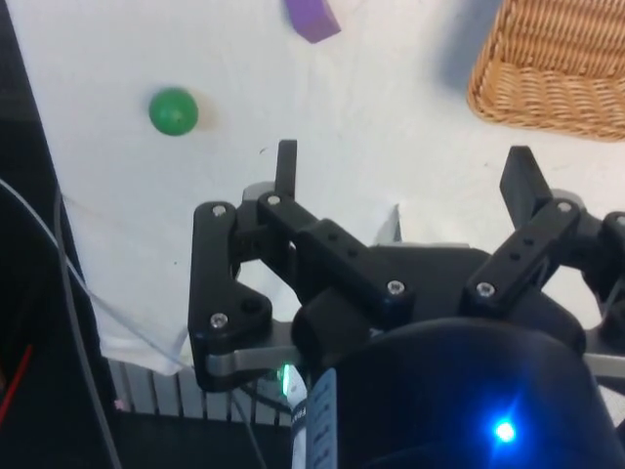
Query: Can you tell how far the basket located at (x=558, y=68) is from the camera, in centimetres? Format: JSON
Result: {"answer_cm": 51.5}
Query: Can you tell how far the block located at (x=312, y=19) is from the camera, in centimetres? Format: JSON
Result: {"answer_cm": 47.2}
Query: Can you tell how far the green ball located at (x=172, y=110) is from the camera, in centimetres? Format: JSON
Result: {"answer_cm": 53.5}
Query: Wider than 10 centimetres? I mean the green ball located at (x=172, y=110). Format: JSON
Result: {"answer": false}
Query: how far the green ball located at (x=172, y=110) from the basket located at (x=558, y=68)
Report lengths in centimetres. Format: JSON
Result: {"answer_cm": 33.9}
